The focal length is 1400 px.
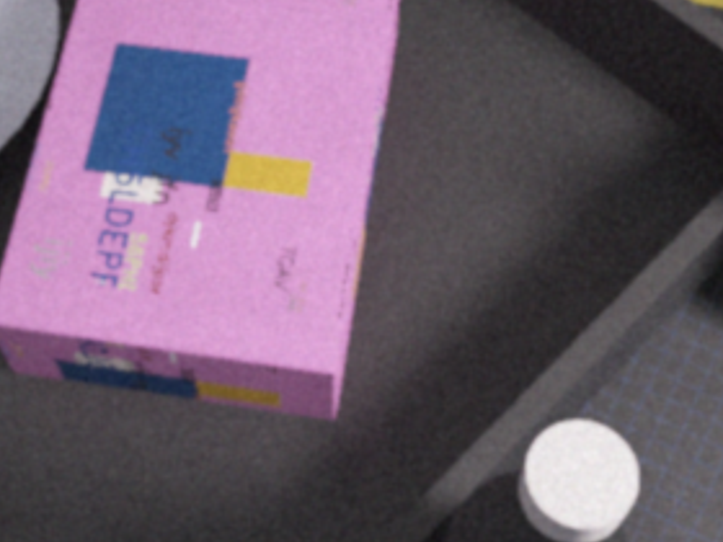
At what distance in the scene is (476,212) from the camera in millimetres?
675

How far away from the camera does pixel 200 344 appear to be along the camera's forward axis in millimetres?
580

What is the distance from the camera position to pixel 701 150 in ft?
2.27

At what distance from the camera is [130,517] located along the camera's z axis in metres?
0.61

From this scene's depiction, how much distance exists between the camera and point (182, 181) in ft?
2.01
